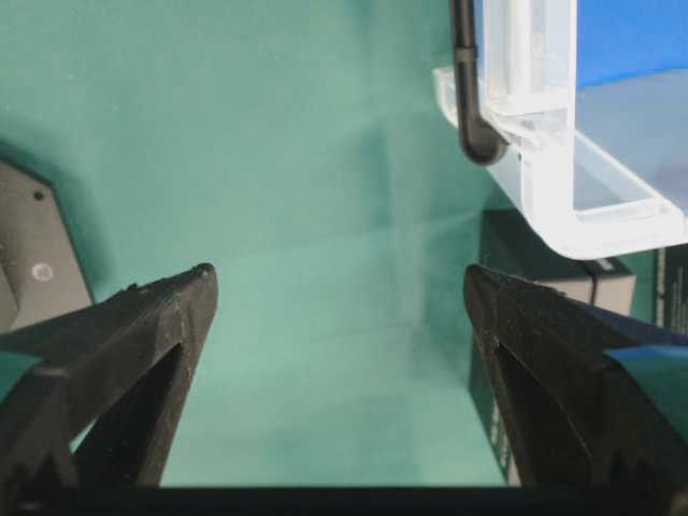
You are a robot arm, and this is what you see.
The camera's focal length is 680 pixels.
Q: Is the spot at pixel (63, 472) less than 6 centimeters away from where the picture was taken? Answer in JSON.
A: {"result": false}
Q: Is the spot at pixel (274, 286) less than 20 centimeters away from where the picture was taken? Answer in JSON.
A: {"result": false}
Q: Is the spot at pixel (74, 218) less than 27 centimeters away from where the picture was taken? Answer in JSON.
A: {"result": false}
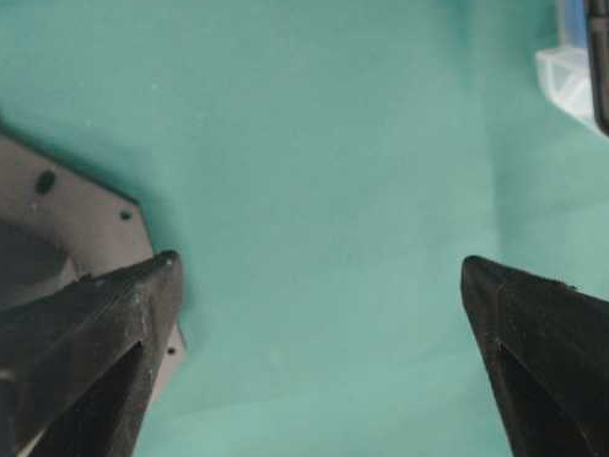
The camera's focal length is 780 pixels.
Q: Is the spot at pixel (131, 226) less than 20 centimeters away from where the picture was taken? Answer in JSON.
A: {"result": false}
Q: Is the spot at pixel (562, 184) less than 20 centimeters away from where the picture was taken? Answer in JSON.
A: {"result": false}
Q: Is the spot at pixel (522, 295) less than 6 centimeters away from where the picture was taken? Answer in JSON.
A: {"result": false}
